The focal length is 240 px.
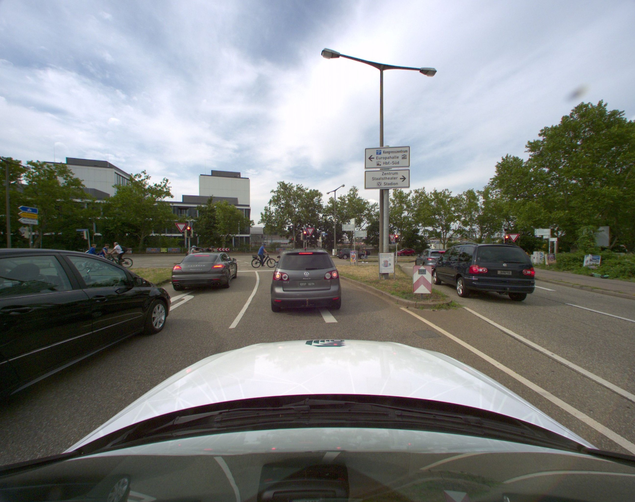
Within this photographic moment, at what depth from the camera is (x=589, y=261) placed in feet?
49.6

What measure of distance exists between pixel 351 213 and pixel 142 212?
32692 mm

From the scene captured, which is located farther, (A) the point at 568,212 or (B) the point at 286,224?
(B) the point at 286,224

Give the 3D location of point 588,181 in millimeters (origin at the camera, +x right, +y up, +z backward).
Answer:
(38722, 9690, -34488)

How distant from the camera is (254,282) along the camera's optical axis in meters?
10.8

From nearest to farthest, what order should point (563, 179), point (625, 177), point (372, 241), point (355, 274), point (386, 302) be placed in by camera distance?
point (386, 302) < point (355, 274) < point (625, 177) < point (563, 179) < point (372, 241)

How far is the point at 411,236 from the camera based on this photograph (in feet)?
171

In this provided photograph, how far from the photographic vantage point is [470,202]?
2274 inches

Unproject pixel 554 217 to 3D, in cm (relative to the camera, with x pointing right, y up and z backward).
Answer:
(3070, 416, -3145)

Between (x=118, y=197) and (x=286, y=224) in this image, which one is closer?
(x=118, y=197)

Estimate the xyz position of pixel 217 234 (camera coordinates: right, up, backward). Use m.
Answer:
(-18.39, 2.65, -41.70)

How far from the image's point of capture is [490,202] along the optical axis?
5448 centimetres

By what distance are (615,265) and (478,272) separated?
14.8 m

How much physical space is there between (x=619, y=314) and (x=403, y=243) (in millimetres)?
49434

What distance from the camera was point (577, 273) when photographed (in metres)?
15.3

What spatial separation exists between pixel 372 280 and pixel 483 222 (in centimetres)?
6036

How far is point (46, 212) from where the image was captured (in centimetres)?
3306

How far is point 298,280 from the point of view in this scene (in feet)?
18.0

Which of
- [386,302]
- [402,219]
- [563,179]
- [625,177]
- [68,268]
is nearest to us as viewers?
[68,268]

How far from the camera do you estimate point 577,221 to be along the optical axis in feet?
102

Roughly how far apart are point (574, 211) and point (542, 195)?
455 centimetres

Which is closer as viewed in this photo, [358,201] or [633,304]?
[633,304]

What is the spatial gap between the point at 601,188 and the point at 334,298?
136 ft
